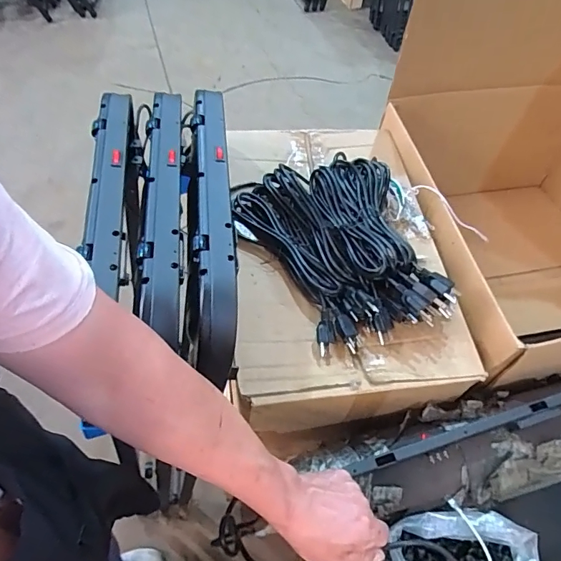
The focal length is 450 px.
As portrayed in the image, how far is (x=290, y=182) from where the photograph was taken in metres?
0.77

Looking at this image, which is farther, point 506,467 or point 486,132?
point 486,132

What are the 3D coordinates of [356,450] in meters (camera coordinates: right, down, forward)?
(0.104, 0.233, 0.610)

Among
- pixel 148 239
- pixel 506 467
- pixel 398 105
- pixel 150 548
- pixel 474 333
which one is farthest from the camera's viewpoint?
pixel 150 548

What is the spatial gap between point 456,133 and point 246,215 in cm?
60.3

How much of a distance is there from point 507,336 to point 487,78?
0.62m

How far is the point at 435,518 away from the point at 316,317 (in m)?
0.31

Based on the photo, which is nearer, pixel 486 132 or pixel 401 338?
pixel 401 338

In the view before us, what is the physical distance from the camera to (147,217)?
55.1cm

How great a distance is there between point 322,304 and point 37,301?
426 mm

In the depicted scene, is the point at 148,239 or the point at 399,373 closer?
the point at 148,239

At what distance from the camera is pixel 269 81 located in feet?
8.44

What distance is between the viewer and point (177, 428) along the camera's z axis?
1.338ft

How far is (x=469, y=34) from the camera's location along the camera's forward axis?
2.848ft

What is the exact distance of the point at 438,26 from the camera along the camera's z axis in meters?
0.86

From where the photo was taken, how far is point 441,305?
0.63 metres

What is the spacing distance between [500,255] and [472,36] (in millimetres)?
475

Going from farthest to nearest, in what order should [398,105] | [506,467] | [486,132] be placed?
[486,132]
[398,105]
[506,467]

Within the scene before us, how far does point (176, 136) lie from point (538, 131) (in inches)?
34.42

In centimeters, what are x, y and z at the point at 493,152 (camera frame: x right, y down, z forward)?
(52.5, -31.5, 109.9)

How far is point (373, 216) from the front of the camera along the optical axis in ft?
2.33

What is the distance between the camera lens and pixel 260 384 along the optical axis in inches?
23.23

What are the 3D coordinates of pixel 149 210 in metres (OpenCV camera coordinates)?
(-0.165, -0.089, 0.562)
